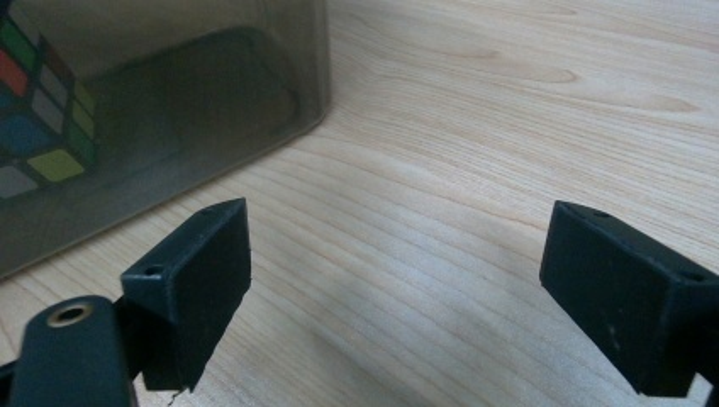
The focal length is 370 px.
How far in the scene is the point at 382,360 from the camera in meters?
0.113

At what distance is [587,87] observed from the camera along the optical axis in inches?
7.07

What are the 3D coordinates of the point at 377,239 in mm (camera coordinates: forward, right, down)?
(138, 7, 14)

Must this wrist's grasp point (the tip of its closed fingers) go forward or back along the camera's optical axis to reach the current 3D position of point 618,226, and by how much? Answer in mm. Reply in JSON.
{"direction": "back", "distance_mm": 34}

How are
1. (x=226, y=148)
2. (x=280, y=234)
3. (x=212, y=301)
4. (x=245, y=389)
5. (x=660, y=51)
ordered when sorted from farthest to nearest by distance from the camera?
(x=660, y=51) > (x=226, y=148) > (x=280, y=234) > (x=245, y=389) > (x=212, y=301)

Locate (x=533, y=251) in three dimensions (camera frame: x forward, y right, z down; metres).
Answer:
(0.131, 0.062, 0.017)

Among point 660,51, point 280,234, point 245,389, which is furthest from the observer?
point 660,51

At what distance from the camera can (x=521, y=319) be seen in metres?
0.118

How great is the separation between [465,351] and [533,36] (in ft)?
0.599

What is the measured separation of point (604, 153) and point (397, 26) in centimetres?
13.7

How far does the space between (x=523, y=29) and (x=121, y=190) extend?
0.227 meters

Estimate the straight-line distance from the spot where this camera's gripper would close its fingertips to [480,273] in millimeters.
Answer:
41

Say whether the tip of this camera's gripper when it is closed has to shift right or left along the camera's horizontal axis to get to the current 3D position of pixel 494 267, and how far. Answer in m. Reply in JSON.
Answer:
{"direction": "right", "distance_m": 0.038}

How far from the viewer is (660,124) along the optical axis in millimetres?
162

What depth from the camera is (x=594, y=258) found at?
0.256 feet

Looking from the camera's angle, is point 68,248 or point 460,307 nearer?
point 460,307

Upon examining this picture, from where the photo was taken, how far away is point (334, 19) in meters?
0.234

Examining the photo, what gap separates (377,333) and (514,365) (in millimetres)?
42

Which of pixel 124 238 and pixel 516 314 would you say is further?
pixel 124 238

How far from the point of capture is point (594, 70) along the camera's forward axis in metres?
0.187

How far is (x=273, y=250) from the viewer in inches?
5.47

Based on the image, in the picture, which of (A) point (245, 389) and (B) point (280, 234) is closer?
(A) point (245, 389)

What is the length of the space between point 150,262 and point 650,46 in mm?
250

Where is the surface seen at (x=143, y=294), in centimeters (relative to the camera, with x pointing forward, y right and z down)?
(6.2, -3.6, 1.5)

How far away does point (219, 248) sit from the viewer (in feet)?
0.254

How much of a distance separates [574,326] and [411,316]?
0.166ft

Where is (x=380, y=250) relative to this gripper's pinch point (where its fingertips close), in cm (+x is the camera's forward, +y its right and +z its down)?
(2.3, -0.1, 1.1)
